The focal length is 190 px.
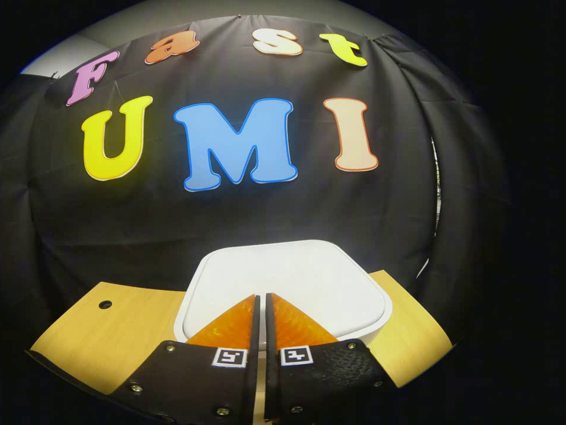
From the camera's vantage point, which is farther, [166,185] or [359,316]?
[166,185]

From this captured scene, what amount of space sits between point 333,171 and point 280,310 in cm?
54.0

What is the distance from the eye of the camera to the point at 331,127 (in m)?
0.54

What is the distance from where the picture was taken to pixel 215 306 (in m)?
0.16

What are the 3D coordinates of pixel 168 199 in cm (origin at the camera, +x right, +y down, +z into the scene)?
(-33.8, -4.5, 48.3)

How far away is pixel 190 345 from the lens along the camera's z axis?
59 mm

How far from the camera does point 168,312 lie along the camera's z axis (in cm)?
40.1

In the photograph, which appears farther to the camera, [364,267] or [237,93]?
[364,267]

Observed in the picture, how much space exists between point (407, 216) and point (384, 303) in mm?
649

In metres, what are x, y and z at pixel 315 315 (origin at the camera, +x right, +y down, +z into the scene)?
(0.032, 0.104, 0.145)

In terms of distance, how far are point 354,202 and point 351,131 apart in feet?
0.91

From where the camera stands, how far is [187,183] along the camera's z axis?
0.49m

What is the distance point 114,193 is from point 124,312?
1.427ft

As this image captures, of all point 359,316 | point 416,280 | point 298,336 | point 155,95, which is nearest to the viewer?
point 298,336

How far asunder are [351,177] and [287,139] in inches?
9.91

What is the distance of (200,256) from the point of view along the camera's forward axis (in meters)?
0.56

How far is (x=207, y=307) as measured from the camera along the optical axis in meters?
0.15

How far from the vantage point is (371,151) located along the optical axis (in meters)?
0.58

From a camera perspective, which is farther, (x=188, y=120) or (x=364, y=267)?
(x=364, y=267)

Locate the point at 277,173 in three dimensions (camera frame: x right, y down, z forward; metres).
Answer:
(-0.013, -0.131, 0.543)

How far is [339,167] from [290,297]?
0.51m

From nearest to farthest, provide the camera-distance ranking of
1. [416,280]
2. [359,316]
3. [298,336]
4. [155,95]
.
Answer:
[298,336]
[359,316]
[155,95]
[416,280]

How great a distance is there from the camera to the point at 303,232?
1.995 feet
